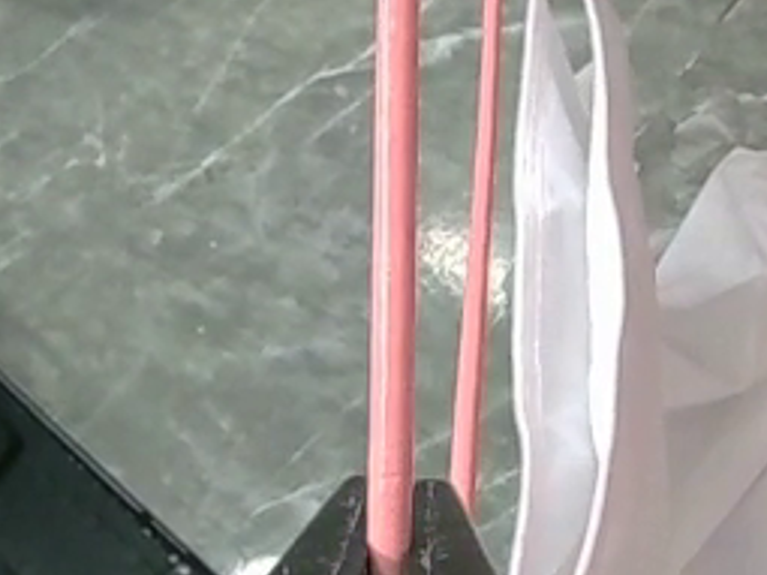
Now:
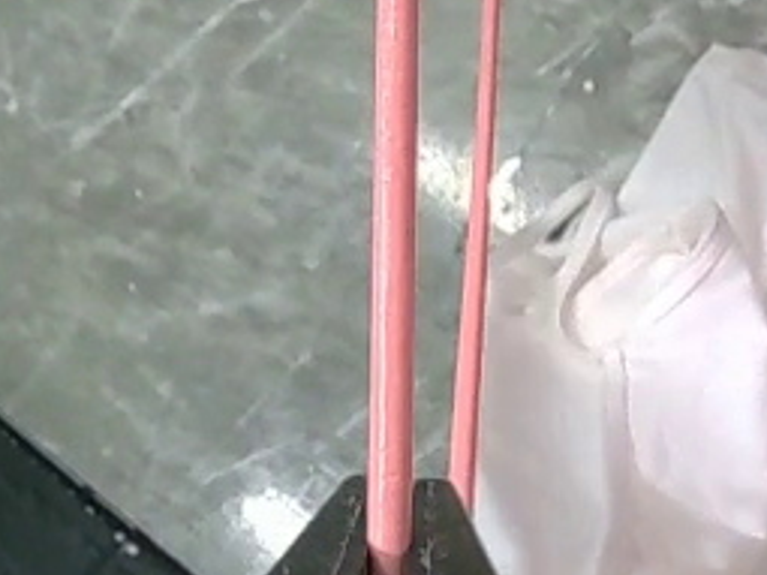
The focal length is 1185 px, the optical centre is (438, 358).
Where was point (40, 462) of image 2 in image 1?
[104, 486]
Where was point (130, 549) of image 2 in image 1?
[183, 570]
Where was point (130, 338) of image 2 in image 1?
[196, 376]
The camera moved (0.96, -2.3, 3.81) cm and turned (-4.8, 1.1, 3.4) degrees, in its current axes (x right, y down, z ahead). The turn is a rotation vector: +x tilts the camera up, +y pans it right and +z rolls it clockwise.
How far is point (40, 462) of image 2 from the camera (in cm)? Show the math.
Same point in image 1: (104, 486)
Lens distortion: small
Without the rotation = (104, 486) rotated by (4.8, -1.1, -3.4) degrees = (87, 407)
Disparity in y = 407 - 462 = -55 px
Pixels from centre = 407 - 358 = 49 px
Depth = (focal length · move down - pixels from centre · move ahead) / disparity = (1185 · (-2.3) - 49 · 3.81) / (-55) = (-2725.5 - 186.69) / (-55) = -2912.19 / (-55) = 52.9 cm
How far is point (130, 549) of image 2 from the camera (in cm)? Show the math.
Same point in image 1: (183, 570)
Lens distortion: small
Without the rotation = (183, 570) rotated by (4.8, -1.1, -3.4) degrees = (172, 485)
Disparity in y = 485 - 549 = -64 px
Pixels from centre = 485 - 358 = 127 px
Depth = (focal length · move down - pixels from centre · move ahead) / disparity = (1185 · (-2.3) - 127 · 3.81) / (-64) = (-2725.5 - 483.87) / (-64) = -3209.37 / (-64) = 50.1 cm
